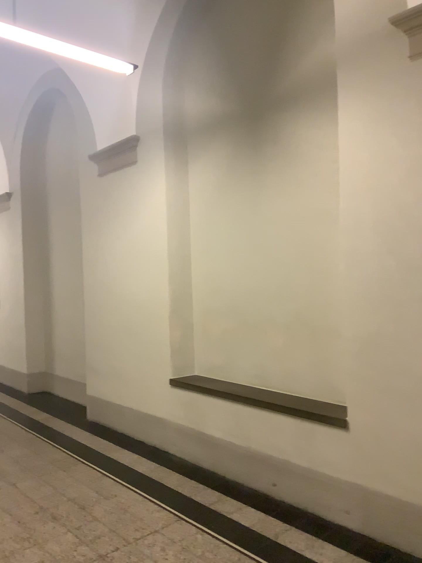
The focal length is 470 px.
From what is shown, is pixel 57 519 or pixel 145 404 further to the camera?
pixel 145 404

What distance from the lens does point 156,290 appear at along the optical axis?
14.4 ft

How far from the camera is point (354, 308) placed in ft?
9.51

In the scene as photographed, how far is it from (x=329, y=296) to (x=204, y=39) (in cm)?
263

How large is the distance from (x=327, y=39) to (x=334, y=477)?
300cm

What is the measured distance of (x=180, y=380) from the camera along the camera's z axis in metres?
4.22

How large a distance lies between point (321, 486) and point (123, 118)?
386 cm

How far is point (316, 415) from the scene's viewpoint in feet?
10.2

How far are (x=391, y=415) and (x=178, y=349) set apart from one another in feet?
7.22

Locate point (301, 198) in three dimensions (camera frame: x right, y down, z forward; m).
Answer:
(0.68, -0.58, 3.50)

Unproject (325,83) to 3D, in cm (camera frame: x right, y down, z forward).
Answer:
(82, -136, 331)

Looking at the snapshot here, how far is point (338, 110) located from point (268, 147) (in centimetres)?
83

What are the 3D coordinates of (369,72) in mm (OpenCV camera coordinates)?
(951, -1211, 2783)

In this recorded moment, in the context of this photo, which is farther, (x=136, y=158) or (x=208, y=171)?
(x=136, y=158)

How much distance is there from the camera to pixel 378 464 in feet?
9.18

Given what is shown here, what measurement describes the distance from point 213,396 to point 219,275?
1.05 metres

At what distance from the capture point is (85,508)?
3250 mm

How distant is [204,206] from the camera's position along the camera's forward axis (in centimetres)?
431

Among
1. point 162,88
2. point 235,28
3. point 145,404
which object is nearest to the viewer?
point 235,28

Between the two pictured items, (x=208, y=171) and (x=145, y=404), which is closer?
(x=208, y=171)

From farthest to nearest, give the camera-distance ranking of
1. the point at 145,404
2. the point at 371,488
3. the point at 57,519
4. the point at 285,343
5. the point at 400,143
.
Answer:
the point at 145,404
the point at 285,343
the point at 57,519
the point at 371,488
the point at 400,143

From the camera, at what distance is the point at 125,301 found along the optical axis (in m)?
4.87

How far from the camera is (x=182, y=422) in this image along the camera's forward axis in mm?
4223
